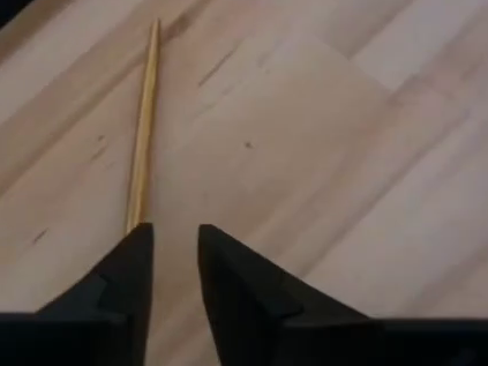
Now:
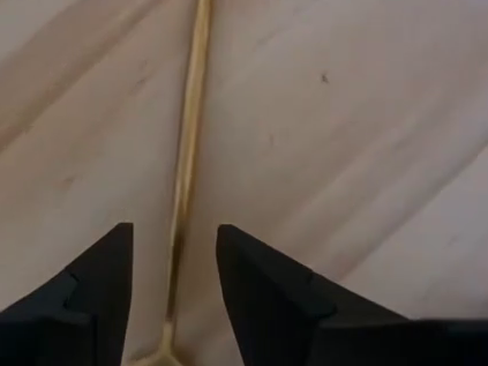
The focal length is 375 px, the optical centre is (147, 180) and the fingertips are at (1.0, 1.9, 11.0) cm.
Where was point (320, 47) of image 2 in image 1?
[243, 121]
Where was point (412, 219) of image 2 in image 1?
[324, 260]
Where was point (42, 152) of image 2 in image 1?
[17, 212]
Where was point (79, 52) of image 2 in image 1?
[47, 129]
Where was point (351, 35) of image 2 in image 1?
[268, 111]
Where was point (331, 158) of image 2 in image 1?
[256, 211]
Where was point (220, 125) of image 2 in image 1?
[164, 187]
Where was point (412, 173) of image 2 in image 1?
[321, 222]
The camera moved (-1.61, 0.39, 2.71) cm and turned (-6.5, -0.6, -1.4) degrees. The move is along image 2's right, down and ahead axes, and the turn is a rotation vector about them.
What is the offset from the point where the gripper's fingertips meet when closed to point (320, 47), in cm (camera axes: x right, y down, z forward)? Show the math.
Match in image 1: (243, 121)
Lens distortion: small
With the camera's turn undone = (243, 121) rotated by (6.5, 0.6, 1.4) degrees = (252, 79)
Shift in x = 252 - 320 = -68 px
Pixels from centre = 252 - 147 = 105 px
Depth = (focal length * move right - pixels from centre * move ahead) / shift = (375 * (-1.61) - 105 * 2.71) / (-68) = (-603.75 - 284.55) / (-68) = -888.3 / (-68) = 13.1 cm
Right of the camera = (x - centre x) * depth / focal length = (320 - 147) * 13.1 / 375 = 6.0 cm
Down from the camera = (y - centre y) * depth / focal length = (47 - 180) * 13.1 / 375 = -4.6 cm
From the fingertips = (right, down, depth) - fingertips = (6.0, -4.6, 13.1) - (1.0, 1.9, 11.0) = (5.0, -6.5, 2.1) cm
Is that point where the fingertips would close? no
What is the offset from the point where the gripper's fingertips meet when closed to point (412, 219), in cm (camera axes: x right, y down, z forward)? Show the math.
Match in image 1: (324, 260)
Lens distortion: small
With the camera's turn undone = (324, 260) rotated by (6.5, 0.6, 1.4) degrees = (324, 221)
Shift in x = 324 - 412 = -88 px
Pixels from centre = 324 - 147 = 177 px
Depth = (focal length * move right - pixels from centre * move ahead) / shift = (375 * (-1.61) - 177 * 2.71) / (-88) = (-603.75 - 479.67) / (-88) = -1083.42 / (-88) = 12.3 cm
Right of the camera = (x - centre x) * depth / focal length = (412 - 147) * 12.3 / 375 = 8.7 cm
Down from the camera = (y - centre y) * depth / focal length = (219 - 180) * 12.3 / 375 = 1.3 cm
From the fingertips = (right, down, depth) - fingertips = (8.7, 1.3, 12.3) - (1.0, 1.9, 11.0) = (7.7, -0.6, 1.3) cm
Is that point where the fingertips would close? no
